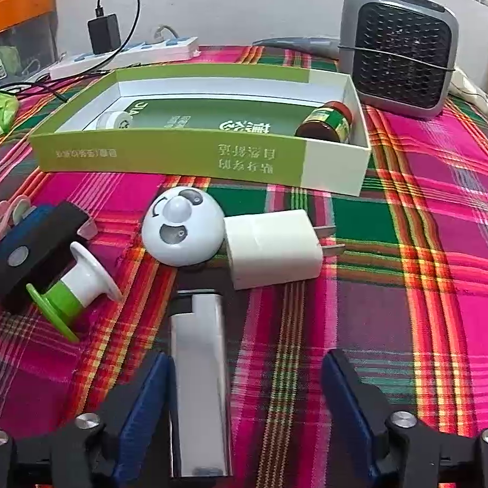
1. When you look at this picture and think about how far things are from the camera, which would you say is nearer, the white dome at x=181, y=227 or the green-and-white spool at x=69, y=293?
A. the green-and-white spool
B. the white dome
A. the green-and-white spool
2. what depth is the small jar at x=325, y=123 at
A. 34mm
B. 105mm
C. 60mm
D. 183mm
D. 183mm
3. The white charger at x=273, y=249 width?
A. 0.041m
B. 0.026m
A. 0.041m
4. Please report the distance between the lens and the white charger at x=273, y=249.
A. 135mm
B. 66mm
A. 135mm
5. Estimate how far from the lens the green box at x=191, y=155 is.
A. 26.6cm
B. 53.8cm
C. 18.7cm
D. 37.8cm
C. 18.7cm
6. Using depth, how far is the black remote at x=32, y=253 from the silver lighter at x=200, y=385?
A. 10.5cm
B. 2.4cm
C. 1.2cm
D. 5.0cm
A. 10.5cm
